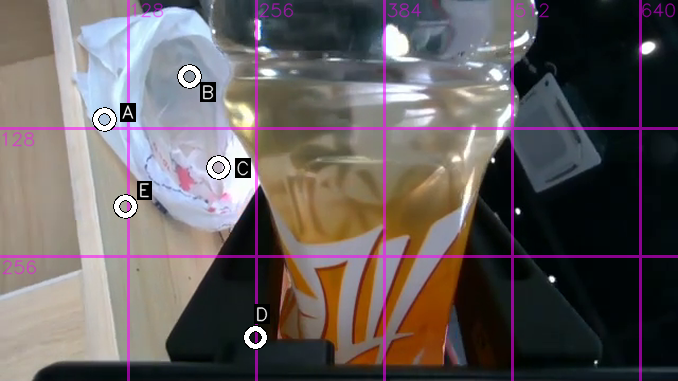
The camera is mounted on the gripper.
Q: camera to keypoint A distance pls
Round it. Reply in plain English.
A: Keypoint A appears at a camera distance of 36cm.
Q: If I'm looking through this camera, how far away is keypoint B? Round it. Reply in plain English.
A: Along the camera's viewing axis, keypoint B is 57cm out.
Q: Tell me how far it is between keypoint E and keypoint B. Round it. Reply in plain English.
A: The distance separating keypoint E and keypoint B is roughly 29cm.
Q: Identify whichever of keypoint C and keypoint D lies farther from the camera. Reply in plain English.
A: Of keypoint C and keypoint D, the one sitting further away is keypoint C.
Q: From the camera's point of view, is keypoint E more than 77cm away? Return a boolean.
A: False
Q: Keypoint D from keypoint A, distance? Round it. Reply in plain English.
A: Measured in 3D, the distance from keypoint D to keypoint A is 39cm.
